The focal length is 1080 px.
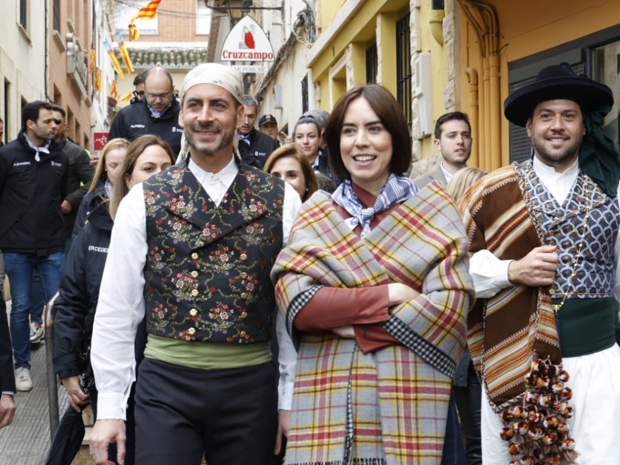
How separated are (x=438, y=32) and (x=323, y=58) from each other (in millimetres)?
6096

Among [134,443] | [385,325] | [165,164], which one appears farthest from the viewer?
[165,164]

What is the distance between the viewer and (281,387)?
3.72 m

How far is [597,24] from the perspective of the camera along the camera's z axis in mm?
6877

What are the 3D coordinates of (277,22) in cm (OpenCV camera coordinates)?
(-63, -397, 2044)

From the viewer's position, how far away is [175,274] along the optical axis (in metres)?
3.60

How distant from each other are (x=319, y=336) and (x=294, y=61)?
1528 centimetres

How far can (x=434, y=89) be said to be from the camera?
9.67m

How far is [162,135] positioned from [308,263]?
479 centimetres

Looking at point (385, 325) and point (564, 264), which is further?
point (564, 264)

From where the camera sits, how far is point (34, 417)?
8.18 metres

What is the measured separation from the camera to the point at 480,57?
28.0 feet

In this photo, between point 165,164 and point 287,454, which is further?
point 165,164

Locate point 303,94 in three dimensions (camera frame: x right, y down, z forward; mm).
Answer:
(-112, -2224, 17361)

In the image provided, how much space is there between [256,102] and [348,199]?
202 inches

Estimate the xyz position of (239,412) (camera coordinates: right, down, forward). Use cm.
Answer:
(-24, 60, 360)

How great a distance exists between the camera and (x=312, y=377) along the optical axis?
11.2 ft

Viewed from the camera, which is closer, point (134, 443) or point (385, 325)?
point (385, 325)

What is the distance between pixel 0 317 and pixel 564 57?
4.18m

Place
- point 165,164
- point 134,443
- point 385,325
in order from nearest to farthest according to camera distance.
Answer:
1. point 385,325
2. point 134,443
3. point 165,164

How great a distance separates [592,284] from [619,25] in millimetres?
2899

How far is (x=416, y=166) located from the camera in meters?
9.91

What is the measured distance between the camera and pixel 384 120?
3.56m
